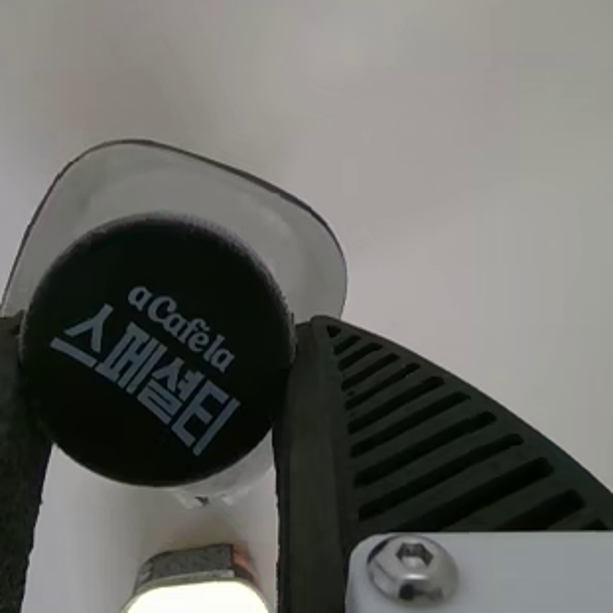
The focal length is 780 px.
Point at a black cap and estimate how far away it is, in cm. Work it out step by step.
Position in the image: (158, 341)
Edges: (22, 349), (292, 349)
Apparent size = 292 - 22 = 270 px
True size ≈ 3.7 cm
Depth = focal length × true size / apparent size = 780 × 3.7 / 270 = 10.7 cm
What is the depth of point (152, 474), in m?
0.108
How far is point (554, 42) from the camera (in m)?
0.323
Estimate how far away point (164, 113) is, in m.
0.318
